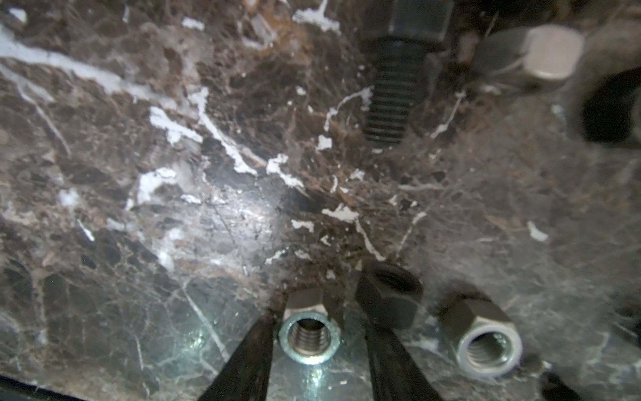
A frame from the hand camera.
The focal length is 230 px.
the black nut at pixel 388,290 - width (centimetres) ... 2
